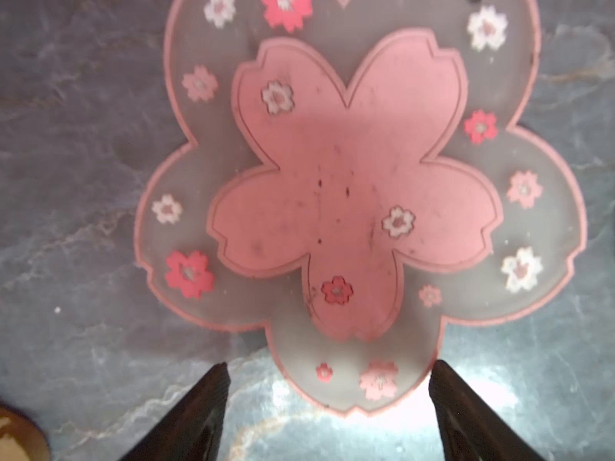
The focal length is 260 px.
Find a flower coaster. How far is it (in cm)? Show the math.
Position in the image: (359, 208)
Edge pixels: (139, 206), (583, 206)
Size in the image = 583 - 139 = 444 px
True size ≈ 15.7 cm
Depth = focal length × true size / size in the image = 260 × 15.7 / 444 = 9.2 cm
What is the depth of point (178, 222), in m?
0.096
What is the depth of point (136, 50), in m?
0.089
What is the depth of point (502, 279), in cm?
9.2
